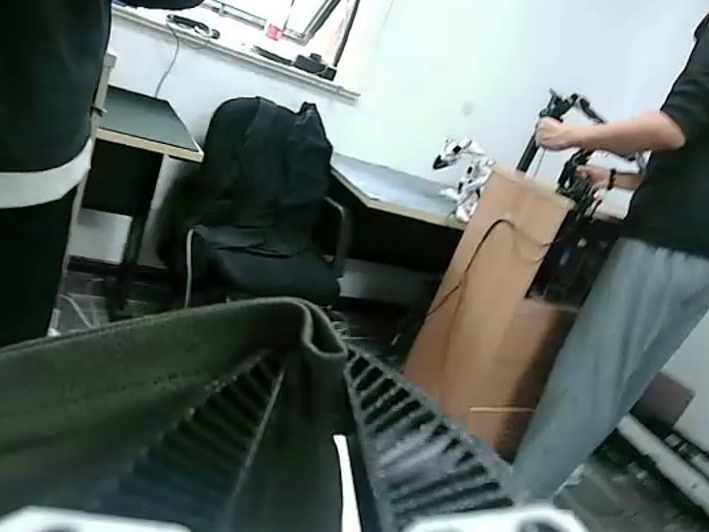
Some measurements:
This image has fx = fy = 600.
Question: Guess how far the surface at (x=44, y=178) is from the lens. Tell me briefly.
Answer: The surface at (x=44, y=178) has a depth from the camera of 91.3 cm.

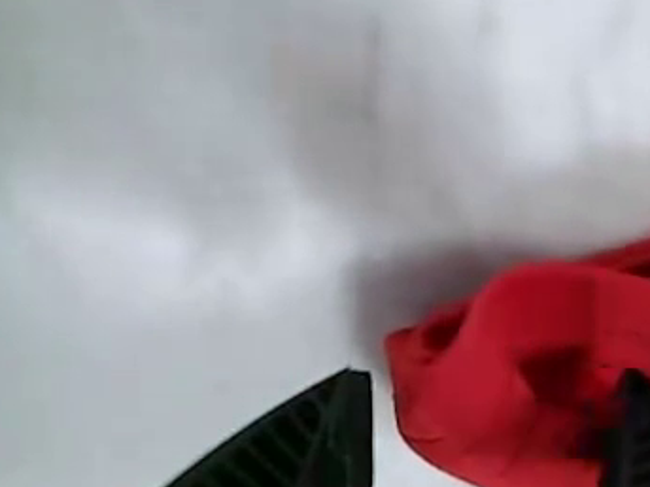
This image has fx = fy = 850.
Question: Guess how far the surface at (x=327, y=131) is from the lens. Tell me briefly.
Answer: The surface at (x=327, y=131) has a depth from the camera of 13.1 cm.

